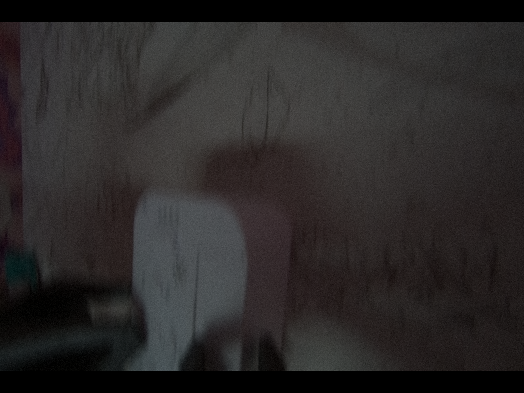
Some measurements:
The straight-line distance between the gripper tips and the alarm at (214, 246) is 4 cm.
